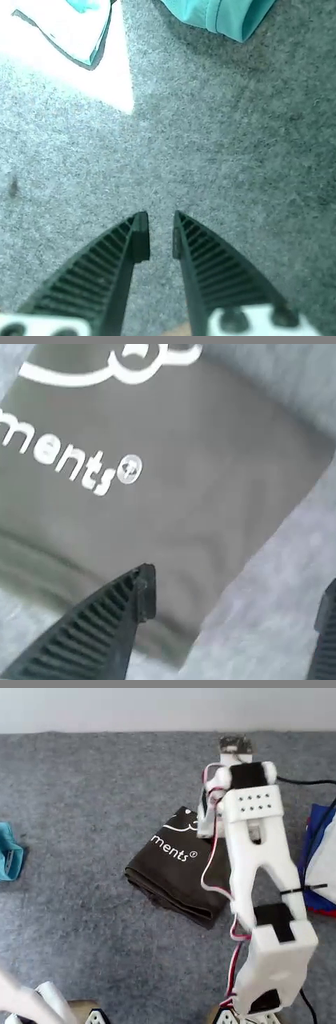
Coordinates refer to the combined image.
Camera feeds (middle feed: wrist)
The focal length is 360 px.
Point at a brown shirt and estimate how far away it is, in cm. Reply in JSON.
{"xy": [142, 485], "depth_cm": 21.1}
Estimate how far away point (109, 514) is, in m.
0.218
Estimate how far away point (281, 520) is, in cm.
21.5
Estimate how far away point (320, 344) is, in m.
0.184
